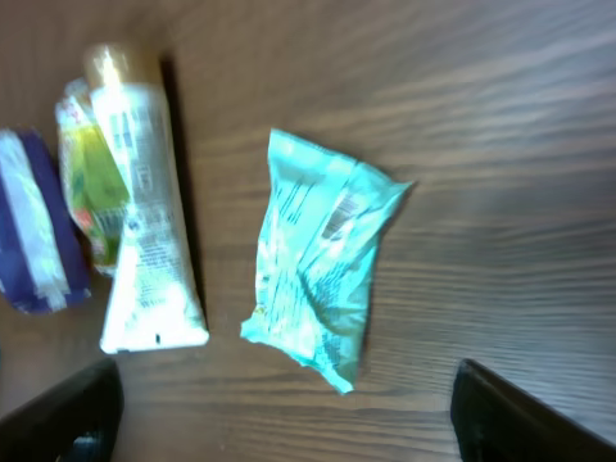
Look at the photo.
In the direction the fingers point, how far is the gold cap seen at (116, 64) ahead of the jaws? Report lengths in cm. Roughly is fine. Spell it out. Answer: Twenty centimetres
Say whether the arm needs to shift left or right to align with the packet seen at (335, 199). Answer: Right
how far ahead of the gripper tips is the packet seen at (335, 199) along its axis
Report lengths in cm. Roughly is fine. Spell it out. Answer: Thirteen centimetres
Would the jaws have to travel up or down in the wrist-cam image to be aimed directly at the gold cap seen at (116, 64)? Answer: Up
In the photo, does the gold cap seen at (116, 64) appear to the left of the hand? Reply YES or NO. Answer: YES
